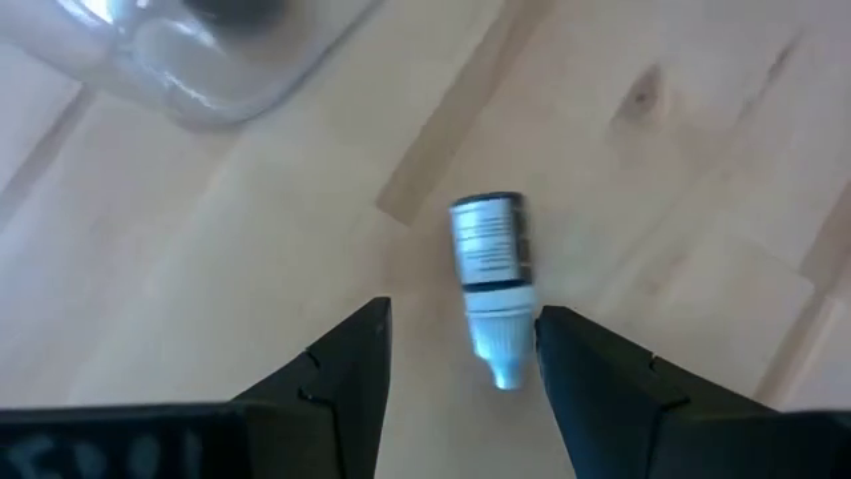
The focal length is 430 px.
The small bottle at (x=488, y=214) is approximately 1.7 cm in width.
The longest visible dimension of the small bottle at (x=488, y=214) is 5.2 cm.
